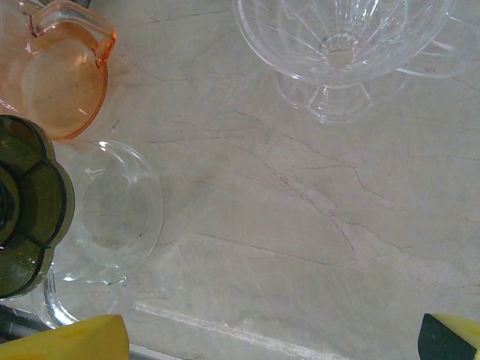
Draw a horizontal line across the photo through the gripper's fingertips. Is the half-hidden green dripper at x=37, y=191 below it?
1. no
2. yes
1
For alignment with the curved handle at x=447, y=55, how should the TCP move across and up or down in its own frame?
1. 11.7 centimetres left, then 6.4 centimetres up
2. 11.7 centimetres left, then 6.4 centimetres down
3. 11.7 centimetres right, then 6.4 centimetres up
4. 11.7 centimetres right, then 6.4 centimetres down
3
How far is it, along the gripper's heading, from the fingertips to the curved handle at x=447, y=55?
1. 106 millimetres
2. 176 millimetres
2
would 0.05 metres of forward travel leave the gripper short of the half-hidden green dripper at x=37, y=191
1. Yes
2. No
1
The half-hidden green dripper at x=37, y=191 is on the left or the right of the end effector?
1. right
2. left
2
